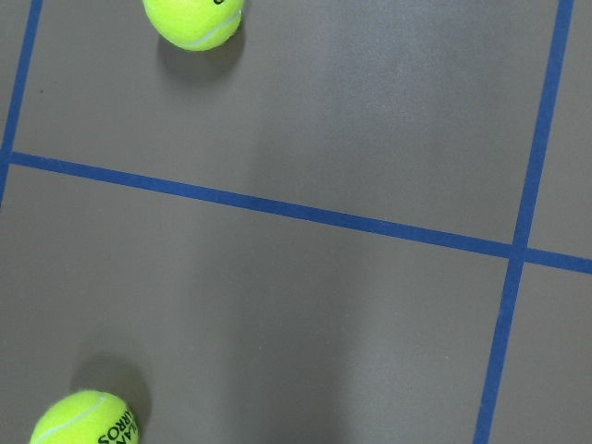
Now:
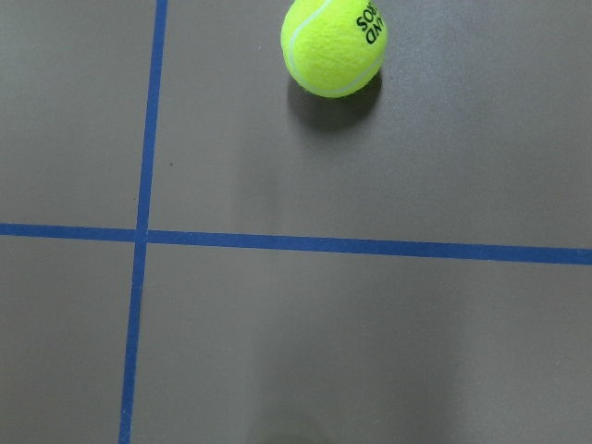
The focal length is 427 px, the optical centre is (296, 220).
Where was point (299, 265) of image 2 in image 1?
[146, 204]
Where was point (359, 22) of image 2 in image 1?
out of view
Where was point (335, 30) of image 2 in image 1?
out of view
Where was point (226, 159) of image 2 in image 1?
[94, 94]
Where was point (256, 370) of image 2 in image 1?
[95, 294]
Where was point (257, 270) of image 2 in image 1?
[108, 203]
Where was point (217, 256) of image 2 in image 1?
[74, 185]
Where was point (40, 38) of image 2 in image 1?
out of view
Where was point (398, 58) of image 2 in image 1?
[263, 25]
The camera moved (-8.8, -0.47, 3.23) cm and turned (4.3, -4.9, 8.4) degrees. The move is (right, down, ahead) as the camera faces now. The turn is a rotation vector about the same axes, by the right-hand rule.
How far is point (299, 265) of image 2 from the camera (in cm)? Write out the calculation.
In image 1: (146, 204)
Lens distortion: small
Without the rotation = (146, 204) rotated by (-4.3, 4.9, -8.4) degrees = (187, 255)
Parallax in x = 187 - 299 = -112 px
Pixels from centre = 187 - 296 = -109 px
Depth = (focal length * move right - pixels from centre * move ahead) / parallax = (427 * (-8.8) - (-109) * 3.23) / (-112) = (-3757.6 - (-352.07)) / (-112) = -3405.53 / (-112) = 30.4 cm
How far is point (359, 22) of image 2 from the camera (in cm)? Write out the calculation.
In image 1: out of view, so can't triangulate
Depth by eye ≈ 24.7 cm
